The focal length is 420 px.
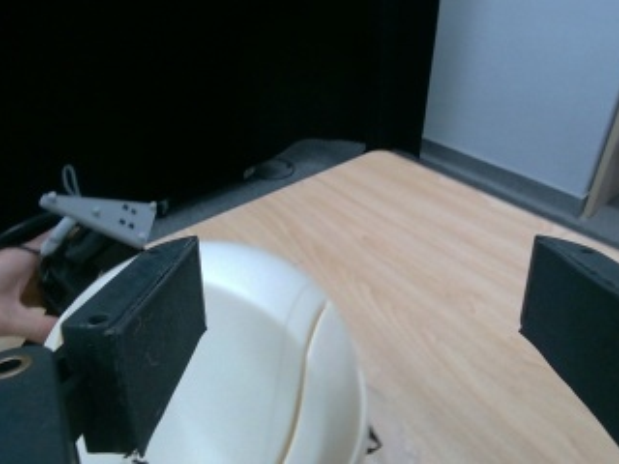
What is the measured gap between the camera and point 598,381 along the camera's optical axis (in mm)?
73

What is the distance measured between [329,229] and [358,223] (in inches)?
1.45

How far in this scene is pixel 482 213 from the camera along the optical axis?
20.06 inches

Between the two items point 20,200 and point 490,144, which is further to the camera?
point 490,144

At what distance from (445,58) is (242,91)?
803 mm

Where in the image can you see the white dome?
(248, 356)

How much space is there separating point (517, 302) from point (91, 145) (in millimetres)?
1238

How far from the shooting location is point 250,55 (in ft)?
4.69

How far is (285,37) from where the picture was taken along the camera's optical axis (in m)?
1.47

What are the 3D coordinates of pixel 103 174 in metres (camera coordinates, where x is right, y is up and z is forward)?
(-0.628, 0.174, 1.308)

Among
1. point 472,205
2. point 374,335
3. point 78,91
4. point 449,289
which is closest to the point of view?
point 374,335

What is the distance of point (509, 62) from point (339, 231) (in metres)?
1.28

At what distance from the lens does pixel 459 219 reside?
50.3cm

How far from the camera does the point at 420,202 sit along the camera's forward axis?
0.54 meters

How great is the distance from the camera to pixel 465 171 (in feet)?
5.66

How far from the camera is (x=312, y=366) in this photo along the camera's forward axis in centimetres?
14.4

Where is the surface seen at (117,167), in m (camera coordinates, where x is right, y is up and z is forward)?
(-0.595, 0.201, 1.326)

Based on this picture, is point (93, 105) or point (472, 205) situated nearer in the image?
point (472, 205)
